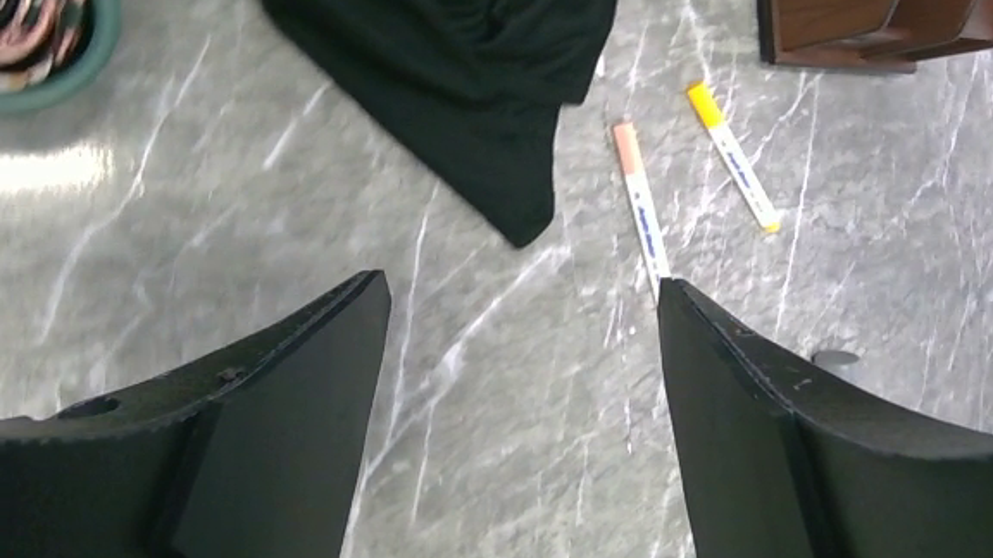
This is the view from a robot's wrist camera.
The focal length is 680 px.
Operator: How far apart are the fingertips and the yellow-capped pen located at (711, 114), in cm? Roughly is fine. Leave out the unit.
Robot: 32
